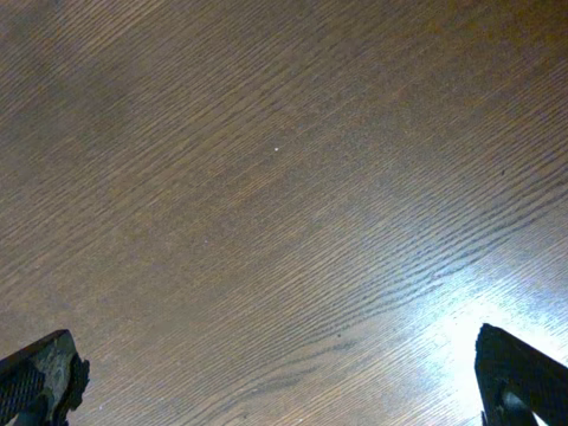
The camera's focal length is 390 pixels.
Q: So how far away from us is the point at (348, 213) in this picture?
A: 0.275m.
Q: Estimate depth: the point at (78, 51).
A: 0.254m.
Q: What's the depth to the point at (6, 297)?
A: 0.265m.
